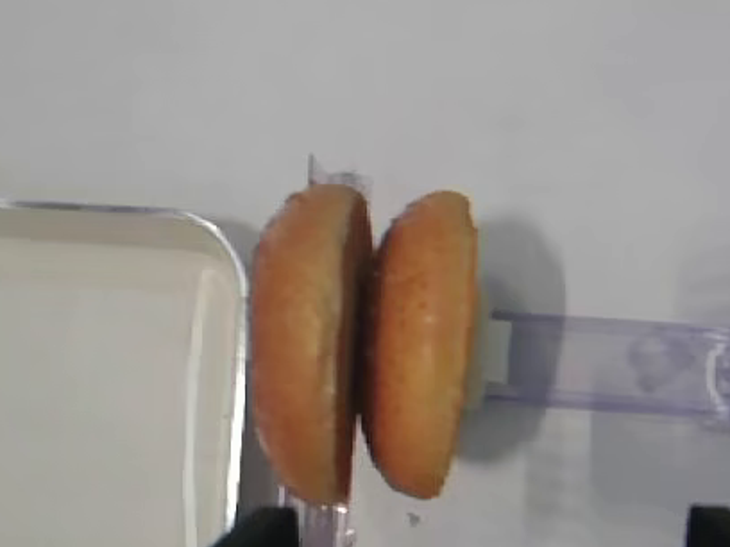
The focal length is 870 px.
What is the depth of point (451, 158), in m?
0.325
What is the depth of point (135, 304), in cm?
33.3
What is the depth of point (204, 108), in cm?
33.4
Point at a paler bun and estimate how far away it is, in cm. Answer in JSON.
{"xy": [315, 247], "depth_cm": 21.9}
